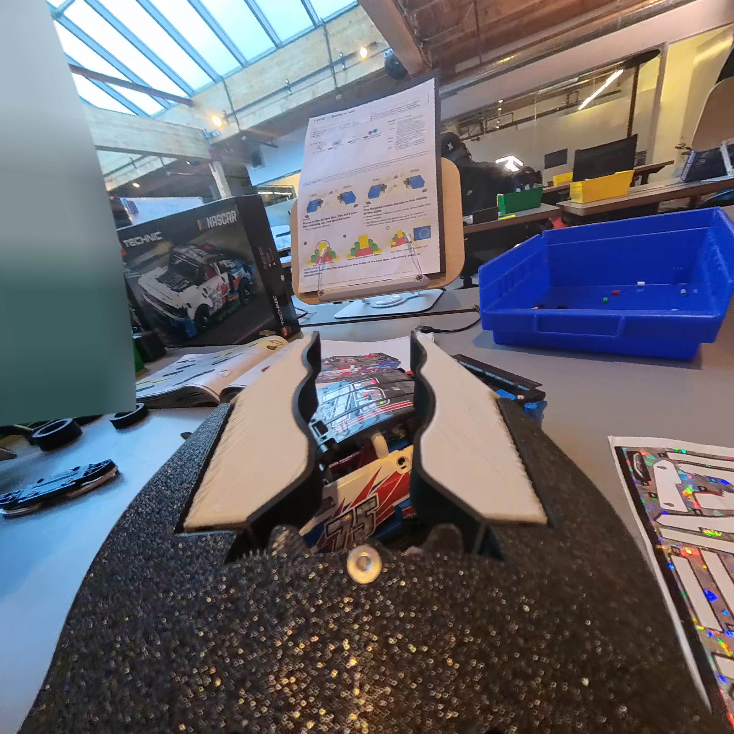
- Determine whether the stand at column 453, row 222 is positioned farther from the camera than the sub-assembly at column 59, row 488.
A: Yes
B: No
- A
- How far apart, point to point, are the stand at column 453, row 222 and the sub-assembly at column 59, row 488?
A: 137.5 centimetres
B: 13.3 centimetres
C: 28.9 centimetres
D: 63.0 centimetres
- D
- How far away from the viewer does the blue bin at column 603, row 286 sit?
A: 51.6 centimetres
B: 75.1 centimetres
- A
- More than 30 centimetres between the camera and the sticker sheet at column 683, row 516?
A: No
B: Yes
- A
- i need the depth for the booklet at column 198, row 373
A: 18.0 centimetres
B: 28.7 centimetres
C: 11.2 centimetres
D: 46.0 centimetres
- D
